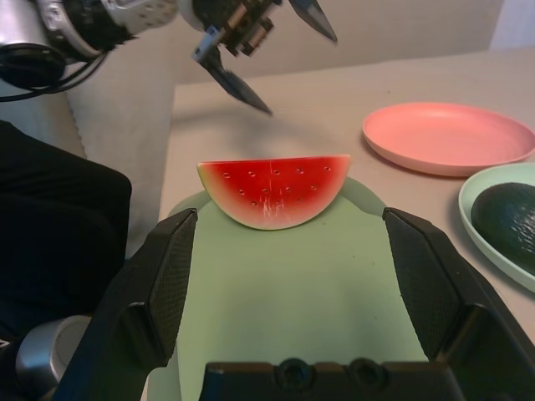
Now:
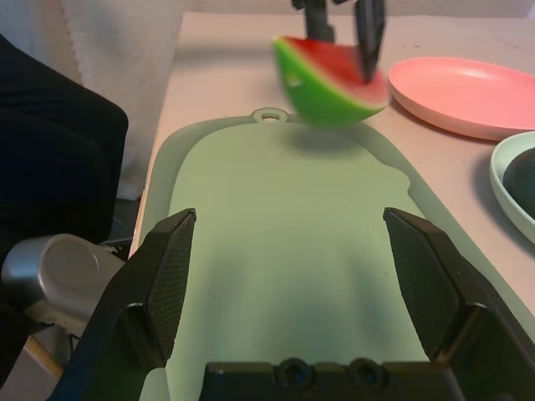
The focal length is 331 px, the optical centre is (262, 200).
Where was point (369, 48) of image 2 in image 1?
moved
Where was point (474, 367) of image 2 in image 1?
on the gripper
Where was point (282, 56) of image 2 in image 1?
moved
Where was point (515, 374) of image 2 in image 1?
on the gripper
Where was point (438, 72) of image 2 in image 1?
[408, 116]
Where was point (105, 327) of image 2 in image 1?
on the gripper
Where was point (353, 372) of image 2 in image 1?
on the gripper
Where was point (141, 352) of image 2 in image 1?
on the gripper
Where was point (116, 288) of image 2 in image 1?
on the gripper
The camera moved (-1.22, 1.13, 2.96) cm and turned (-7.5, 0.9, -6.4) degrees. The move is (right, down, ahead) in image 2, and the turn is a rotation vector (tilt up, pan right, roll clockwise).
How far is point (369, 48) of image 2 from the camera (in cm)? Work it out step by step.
Same point in image 1: it moved, so can't triangulate
Depth by eye ≈ 24.3 cm
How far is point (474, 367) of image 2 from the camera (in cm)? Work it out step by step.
Same point in image 1: it moves with the camera, so can't triangulate
Depth by eye ≈ 7.9 cm
